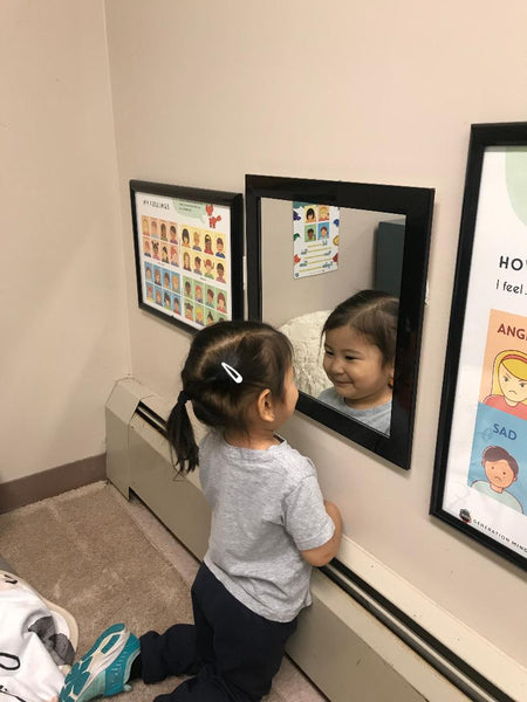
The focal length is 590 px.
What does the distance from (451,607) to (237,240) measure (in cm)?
91

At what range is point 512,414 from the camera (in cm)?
89

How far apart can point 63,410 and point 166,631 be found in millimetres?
904

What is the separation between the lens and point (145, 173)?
1.78m

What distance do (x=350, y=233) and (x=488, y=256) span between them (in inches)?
11.7

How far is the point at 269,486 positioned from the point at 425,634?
0.39m

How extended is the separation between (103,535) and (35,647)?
0.54m

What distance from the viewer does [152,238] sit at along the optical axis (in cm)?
180

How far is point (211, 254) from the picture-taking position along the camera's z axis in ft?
5.04

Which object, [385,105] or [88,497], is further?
[88,497]

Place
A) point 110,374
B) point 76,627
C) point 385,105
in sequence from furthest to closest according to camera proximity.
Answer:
point 110,374
point 76,627
point 385,105

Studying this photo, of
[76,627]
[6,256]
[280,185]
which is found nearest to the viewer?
[280,185]

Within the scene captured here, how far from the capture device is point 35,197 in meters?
1.82

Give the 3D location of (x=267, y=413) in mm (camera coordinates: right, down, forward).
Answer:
(8, 121, 1145)

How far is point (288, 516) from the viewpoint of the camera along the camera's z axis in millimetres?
1166

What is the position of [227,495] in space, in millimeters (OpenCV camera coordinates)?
(-74, 299, 1228)

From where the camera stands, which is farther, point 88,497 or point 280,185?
point 88,497

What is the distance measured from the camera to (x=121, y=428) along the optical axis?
202 cm

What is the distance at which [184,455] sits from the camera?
4.24 feet

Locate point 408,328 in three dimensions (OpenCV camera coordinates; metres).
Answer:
(0.25, -0.04, 1.02)

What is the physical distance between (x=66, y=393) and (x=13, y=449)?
249mm

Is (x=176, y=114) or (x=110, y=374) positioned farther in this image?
(x=110, y=374)

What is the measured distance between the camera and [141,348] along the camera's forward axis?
2074 millimetres
